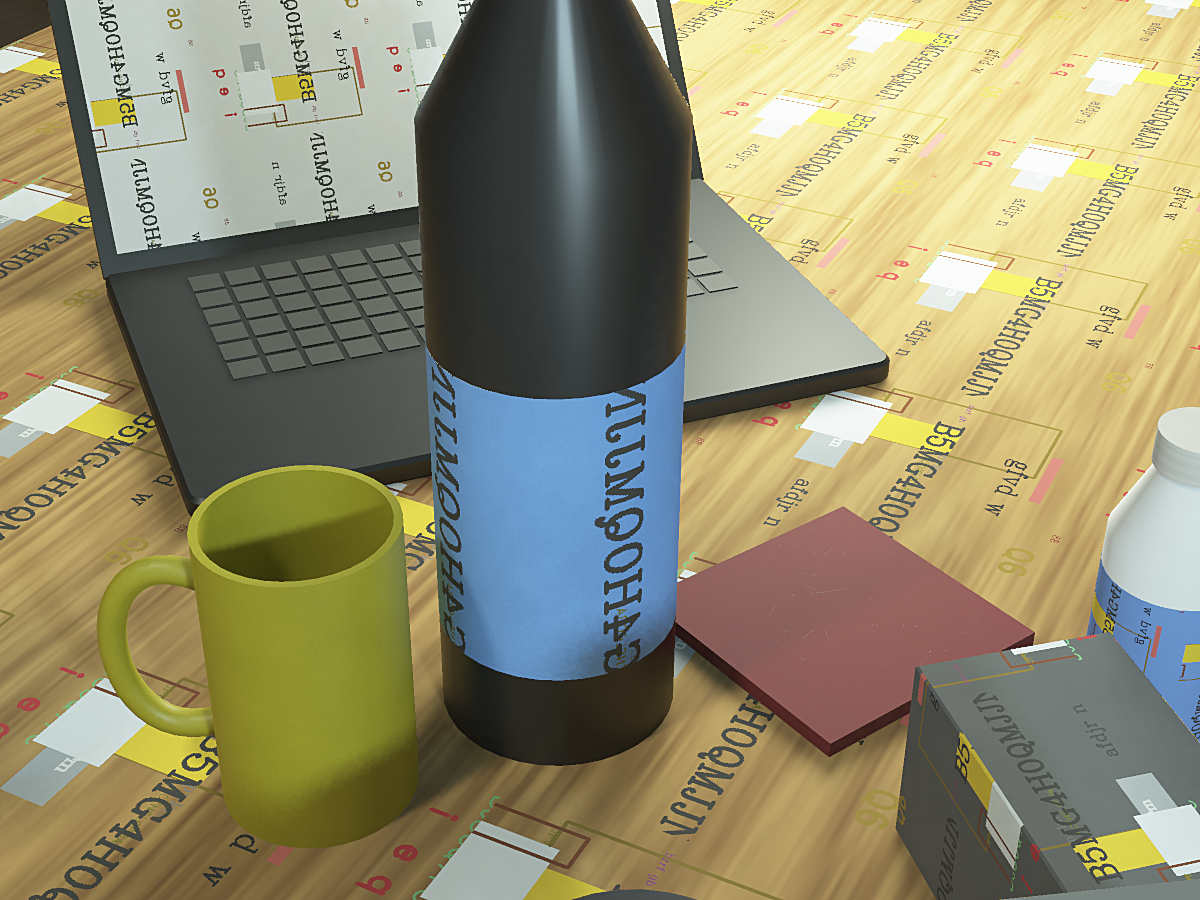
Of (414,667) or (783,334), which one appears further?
(783,334)

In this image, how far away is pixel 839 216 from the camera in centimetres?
106.7

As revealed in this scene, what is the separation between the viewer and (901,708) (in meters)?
0.698

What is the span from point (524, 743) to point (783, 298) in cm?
35.8

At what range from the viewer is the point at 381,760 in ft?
2.084

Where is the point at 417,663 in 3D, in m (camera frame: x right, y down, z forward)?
(-0.071, 0.083, 0.727)

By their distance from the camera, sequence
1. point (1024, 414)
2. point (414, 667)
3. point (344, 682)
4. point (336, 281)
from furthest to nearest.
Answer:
1. point (336, 281)
2. point (1024, 414)
3. point (414, 667)
4. point (344, 682)

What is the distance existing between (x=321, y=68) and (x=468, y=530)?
0.456m

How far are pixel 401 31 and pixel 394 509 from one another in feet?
1.574

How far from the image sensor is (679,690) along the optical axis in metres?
0.714

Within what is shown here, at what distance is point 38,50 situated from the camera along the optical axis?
4.203 ft

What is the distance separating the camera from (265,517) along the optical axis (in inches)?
25.34

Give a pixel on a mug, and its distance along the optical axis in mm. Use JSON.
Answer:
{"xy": [291, 652], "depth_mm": 596}

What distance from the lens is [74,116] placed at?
97.1 centimetres

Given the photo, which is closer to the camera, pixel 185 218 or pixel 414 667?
pixel 414 667

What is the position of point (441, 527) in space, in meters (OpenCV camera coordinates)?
(-0.055, 0.027, 0.652)

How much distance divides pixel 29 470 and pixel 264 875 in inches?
11.28

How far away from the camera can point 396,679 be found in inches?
24.69
